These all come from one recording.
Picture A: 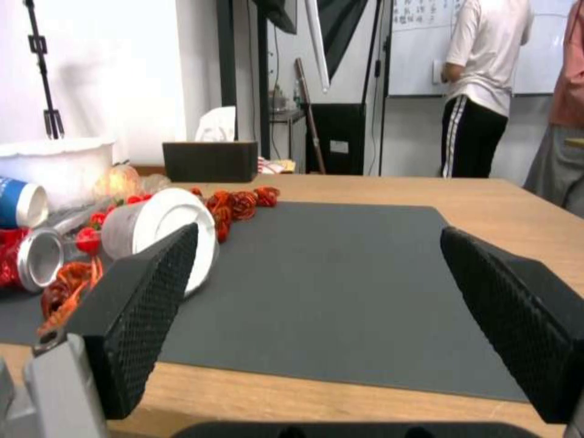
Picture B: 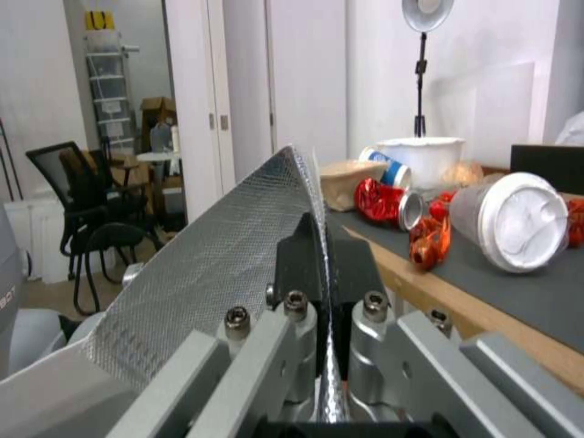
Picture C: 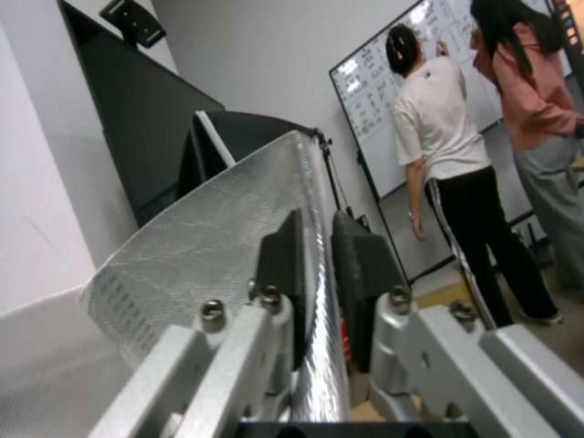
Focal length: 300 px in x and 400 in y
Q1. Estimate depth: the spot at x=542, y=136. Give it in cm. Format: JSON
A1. {"value_cm": 146.4}

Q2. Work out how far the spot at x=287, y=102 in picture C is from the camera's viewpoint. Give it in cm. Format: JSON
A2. {"value_cm": 272.8}

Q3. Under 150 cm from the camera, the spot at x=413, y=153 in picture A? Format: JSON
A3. {"value": false}

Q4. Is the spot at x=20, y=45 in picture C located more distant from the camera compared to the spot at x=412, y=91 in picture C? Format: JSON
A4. {"value": false}

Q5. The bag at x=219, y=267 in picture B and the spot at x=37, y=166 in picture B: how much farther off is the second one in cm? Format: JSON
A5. {"value_cm": 141.6}

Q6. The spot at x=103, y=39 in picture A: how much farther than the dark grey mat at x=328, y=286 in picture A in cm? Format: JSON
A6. {"value_cm": 47.0}

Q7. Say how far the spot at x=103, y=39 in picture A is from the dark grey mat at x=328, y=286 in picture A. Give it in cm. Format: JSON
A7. {"value_cm": 85.1}

